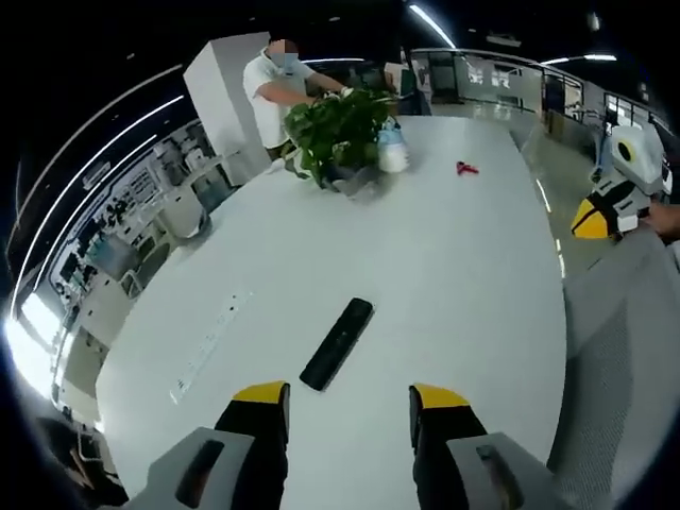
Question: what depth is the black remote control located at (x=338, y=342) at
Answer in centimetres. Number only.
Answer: 30.9

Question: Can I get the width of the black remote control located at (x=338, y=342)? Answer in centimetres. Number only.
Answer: 4.0

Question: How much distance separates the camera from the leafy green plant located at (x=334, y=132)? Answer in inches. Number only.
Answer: 20.1

